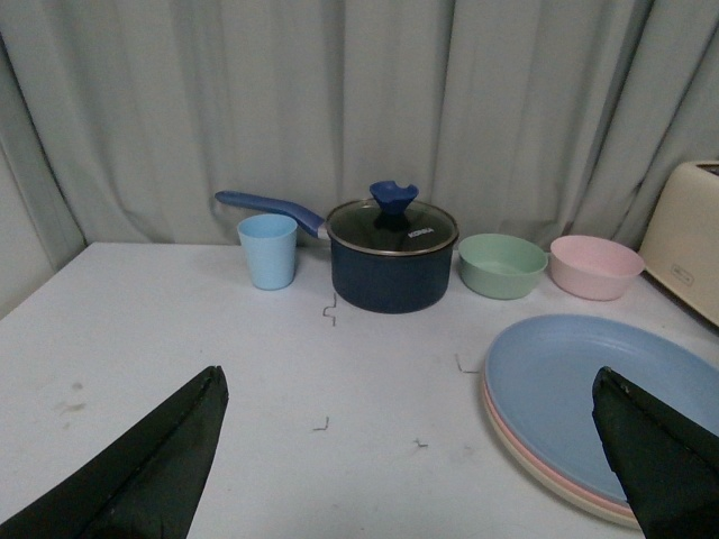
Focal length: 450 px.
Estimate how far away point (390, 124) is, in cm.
58.1
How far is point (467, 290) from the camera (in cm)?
61.8
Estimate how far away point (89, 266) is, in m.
0.66
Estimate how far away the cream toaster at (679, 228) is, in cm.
60.0
